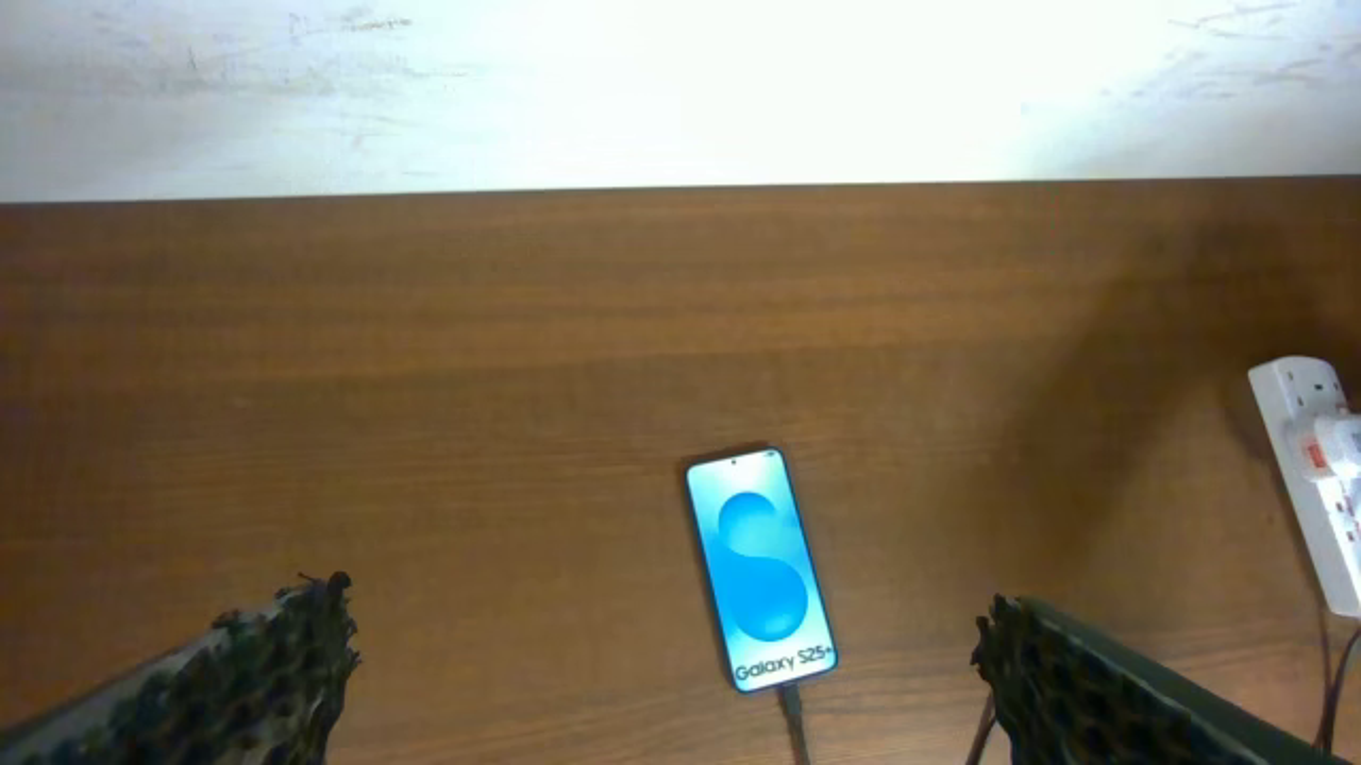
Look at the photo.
> To get the socket over to the phone, would it have to go right or left in the image?
Left.
> If you start at the phone and move toward the socket in the picture, do you go down or up?
Up.
> Can you confirm whether the phone is wider than 10 cm? Answer yes or no.
No.
